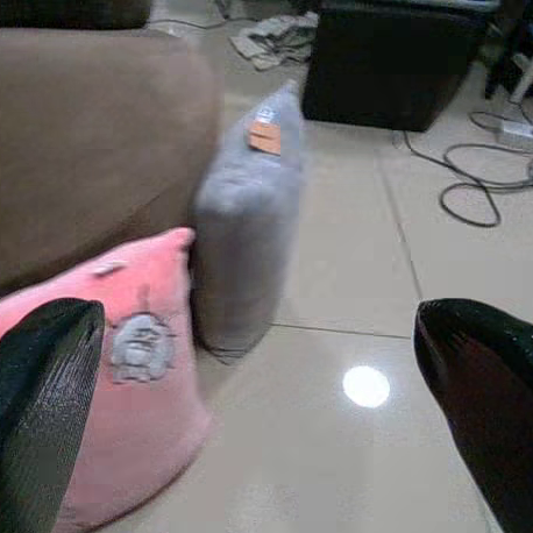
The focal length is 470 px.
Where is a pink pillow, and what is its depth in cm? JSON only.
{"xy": [148, 421], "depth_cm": 49.3}
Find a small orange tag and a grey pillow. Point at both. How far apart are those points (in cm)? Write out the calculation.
Small orange tag: pixel (264, 134), depth ~ 58.7 cm
Grey pillow: pixel (246, 204), depth ~ 50.6 cm
Offset in the image plane ~ 10.2 cm
Depth offset = 58.7 - 50.6 = 8.1 cm
Total distance = sqrt(offset in the image plane**2 + depth offset**2) = sqrt(10.2**2 + 8.1**2) = 13.0 cm
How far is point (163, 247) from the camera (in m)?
0.45
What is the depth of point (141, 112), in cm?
58.8
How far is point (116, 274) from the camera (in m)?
0.42
